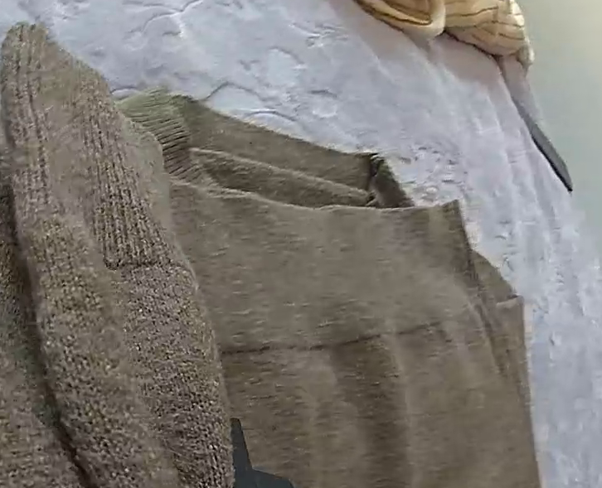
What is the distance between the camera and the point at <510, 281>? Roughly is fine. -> About 42 cm.
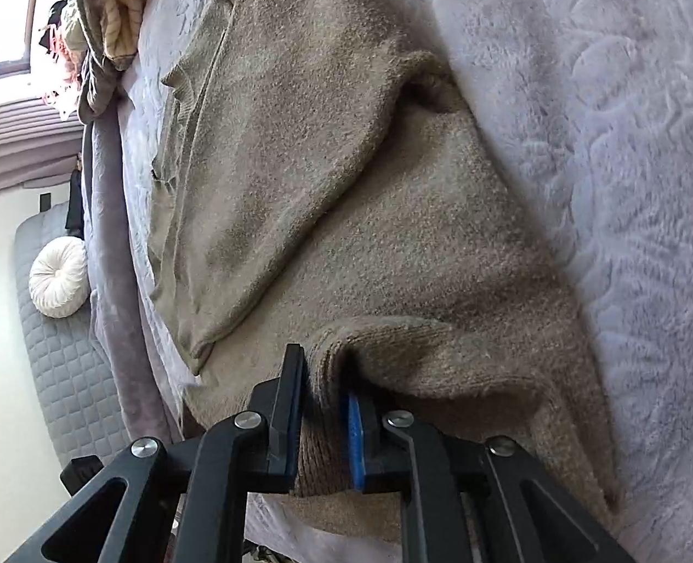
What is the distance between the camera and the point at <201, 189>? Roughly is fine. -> About 24 cm.
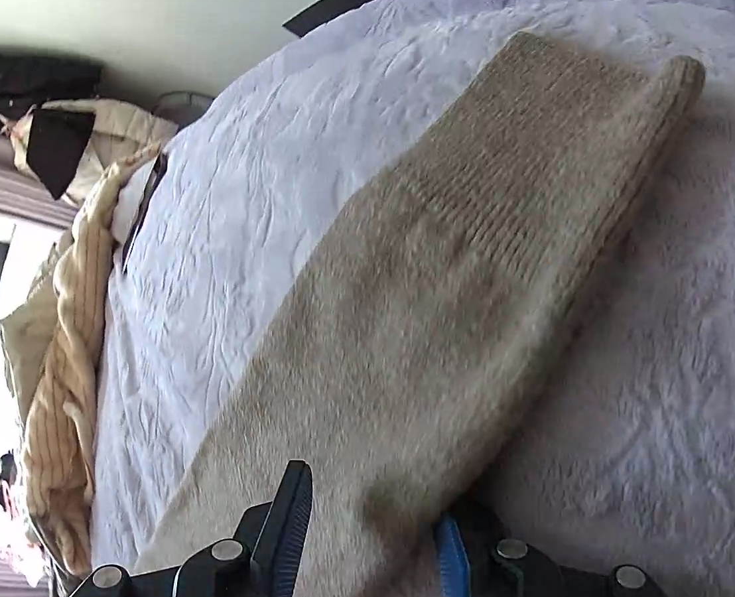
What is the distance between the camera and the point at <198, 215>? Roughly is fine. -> About 27 cm.
